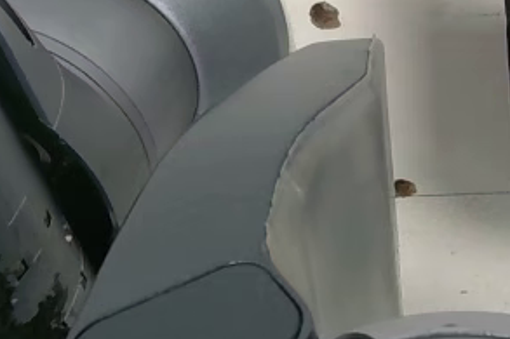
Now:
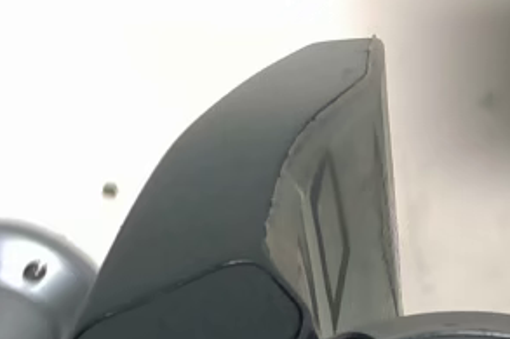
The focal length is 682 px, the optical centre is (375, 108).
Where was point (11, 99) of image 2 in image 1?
out of view
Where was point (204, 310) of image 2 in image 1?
on the gripper
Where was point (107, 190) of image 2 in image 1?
out of view
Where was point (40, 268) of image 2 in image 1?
out of view
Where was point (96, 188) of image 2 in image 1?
out of view
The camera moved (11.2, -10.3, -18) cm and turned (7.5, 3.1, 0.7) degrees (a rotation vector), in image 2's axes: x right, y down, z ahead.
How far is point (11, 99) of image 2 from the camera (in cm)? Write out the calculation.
Same point in image 1: out of view, so can't triangulate
Estimated depth ≈ 32.7 cm
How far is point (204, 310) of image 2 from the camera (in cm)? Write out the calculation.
Same point in image 1: it moves with the camera, so can't triangulate
Estimated depth ≈ 7.0 cm
